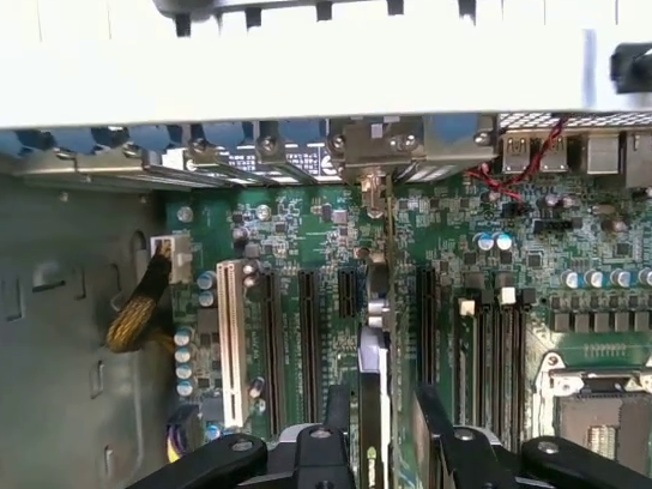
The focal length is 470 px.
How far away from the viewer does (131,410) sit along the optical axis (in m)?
0.226

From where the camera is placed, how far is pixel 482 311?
23.3 centimetres

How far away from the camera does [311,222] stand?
0.248 meters

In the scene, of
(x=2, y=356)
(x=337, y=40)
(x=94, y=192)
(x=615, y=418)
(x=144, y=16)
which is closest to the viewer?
(x=337, y=40)

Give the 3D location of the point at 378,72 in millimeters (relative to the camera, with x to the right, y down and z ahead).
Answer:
(10, -34, 93)

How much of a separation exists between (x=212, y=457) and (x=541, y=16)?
27.0 cm

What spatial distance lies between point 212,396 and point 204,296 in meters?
0.056

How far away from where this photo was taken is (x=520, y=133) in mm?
212

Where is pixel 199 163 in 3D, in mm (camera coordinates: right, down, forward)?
(-37, -24, 141)

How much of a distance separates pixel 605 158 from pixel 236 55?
0.184 m

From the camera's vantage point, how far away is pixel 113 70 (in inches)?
3.78

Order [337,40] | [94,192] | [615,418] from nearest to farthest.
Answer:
1. [337,40]
2. [94,192]
3. [615,418]

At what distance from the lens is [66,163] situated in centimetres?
14.2

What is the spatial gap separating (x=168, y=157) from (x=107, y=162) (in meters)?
0.018

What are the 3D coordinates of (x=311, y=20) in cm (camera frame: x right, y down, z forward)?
(-0.8, -12.3, 26.2)

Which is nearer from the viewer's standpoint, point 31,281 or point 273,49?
point 273,49

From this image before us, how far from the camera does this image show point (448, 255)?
0.244 meters

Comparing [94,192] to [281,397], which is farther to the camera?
[281,397]

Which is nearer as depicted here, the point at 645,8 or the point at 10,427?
the point at 10,427

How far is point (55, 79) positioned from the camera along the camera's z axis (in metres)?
0.097

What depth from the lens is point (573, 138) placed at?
0.219 meters

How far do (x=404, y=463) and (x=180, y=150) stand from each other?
7.89 inches

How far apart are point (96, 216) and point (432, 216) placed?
0.157 metres
